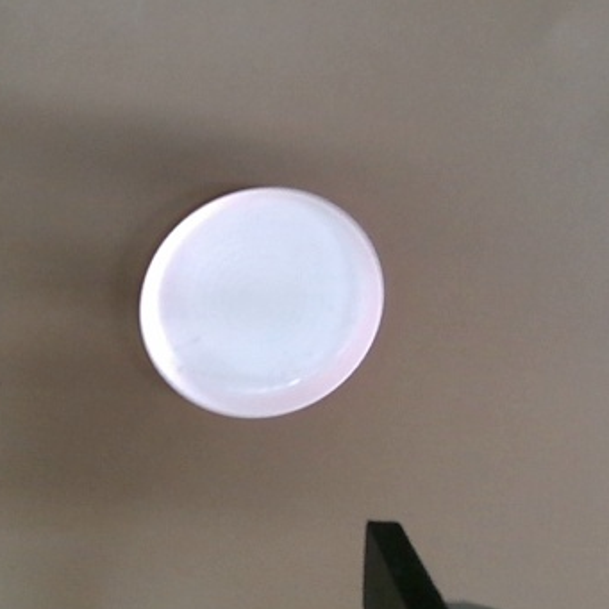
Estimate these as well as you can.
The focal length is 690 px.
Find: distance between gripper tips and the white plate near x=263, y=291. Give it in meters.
0.371 metres
